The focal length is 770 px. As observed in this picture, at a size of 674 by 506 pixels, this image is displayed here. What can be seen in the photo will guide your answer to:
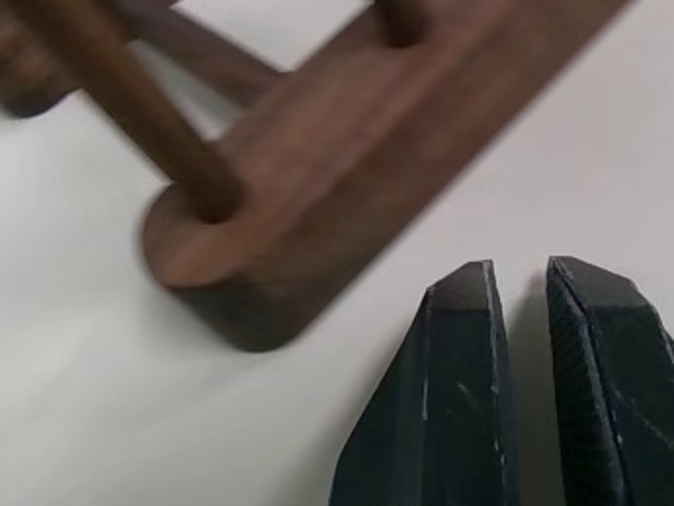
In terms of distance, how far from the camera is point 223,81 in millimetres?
146

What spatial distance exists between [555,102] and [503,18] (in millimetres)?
20

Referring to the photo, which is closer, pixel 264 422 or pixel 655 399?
pixel 655 399

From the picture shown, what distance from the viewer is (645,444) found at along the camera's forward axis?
2.45 inches

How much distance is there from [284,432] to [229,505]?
0.038 feet

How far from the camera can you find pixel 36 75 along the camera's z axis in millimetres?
190

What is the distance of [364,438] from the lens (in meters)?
0.07

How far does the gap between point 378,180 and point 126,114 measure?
0.04 m

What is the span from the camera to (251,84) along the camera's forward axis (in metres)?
0.14

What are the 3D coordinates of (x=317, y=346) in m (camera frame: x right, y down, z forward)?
(-0.003, 0.014, 0.118)

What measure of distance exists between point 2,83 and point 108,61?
0.354 feet

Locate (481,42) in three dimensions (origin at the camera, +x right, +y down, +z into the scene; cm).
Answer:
(2.2, -3.2, 11.5)

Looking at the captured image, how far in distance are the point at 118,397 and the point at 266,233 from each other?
0.04 m

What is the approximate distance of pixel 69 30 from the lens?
0.09 m

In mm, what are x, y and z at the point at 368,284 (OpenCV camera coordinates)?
(5, 5, 121)

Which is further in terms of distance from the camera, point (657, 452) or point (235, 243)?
point (235, 243)

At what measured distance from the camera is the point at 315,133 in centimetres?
11.7

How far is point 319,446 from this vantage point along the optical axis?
0.350ft

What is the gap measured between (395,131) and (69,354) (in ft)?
0.21

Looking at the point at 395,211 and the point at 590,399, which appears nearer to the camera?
the point at 590,399

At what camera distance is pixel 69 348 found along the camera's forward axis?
0.442 feet
